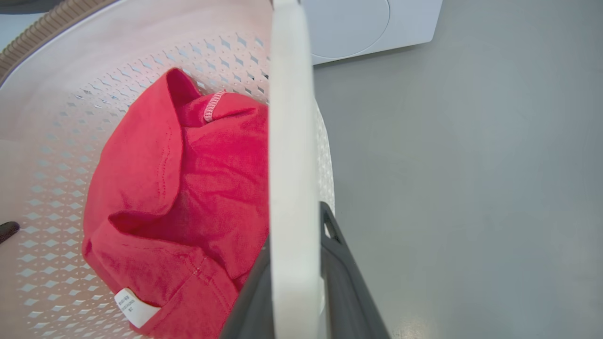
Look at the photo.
Answer this for the image: the point at (463, 261) closer to the camera than the washer at (367, 23)? Write 1 for yes and 0 for no. 1
Tell me how far into the scene the garment at (188, 188) sits, measured from the camera. 16.5 cm
Camera-to-point at (494, 161) range? 16.2 cm
How big is the depth gap between the point at (369, 106) and the point at (464, 148)? 3.0 cm
Given the point at (455, 30) and the point at (234, 52), return the one closer to the camera. the point at (234, 52)
Please determine how far apart the garment at (188, 188) and the point at (464, 148) are. 20.5 cm
From where this photo was taken, how far away is the point at (86, 221)? 17.1 cm
What is the distance between the point at (234, 52) and the washer at (367, 23), measured point to point? 12.5 cm
